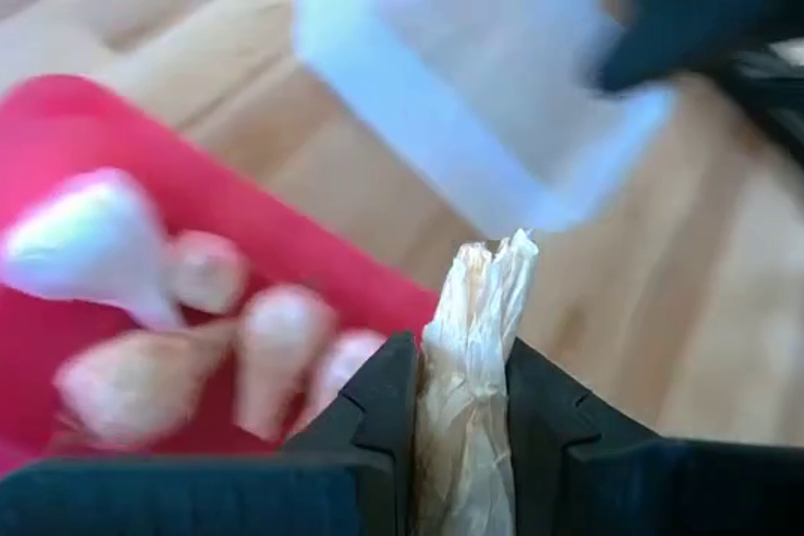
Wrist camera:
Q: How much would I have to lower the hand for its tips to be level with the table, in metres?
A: The tips are 0.135 meters up.
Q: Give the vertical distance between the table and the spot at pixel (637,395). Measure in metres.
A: Its height is 0.000 meters.
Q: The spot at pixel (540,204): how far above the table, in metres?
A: Its height is 0.059 meters.
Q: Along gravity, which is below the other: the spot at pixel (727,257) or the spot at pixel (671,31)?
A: It's the spot at pixel (727,257).
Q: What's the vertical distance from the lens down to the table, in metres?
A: It's 0.235 meters up.
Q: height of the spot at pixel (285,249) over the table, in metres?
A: It's 0.047 meters up.
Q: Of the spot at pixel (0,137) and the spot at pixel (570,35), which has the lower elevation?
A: The spot at pixel (570,35) is lower.
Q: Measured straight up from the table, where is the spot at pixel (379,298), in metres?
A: Its height is 0.052 meters.
